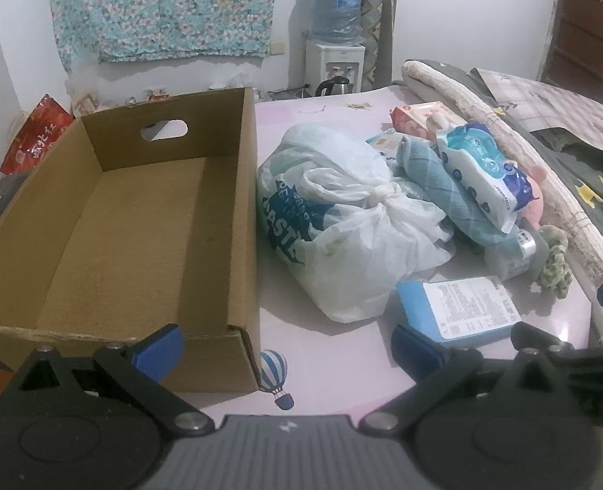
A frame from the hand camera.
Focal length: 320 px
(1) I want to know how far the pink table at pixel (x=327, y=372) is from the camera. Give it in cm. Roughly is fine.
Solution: 27
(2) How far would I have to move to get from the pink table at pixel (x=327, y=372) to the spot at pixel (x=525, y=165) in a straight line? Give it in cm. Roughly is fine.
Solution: 41
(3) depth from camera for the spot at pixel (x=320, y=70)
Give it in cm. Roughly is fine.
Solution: 151
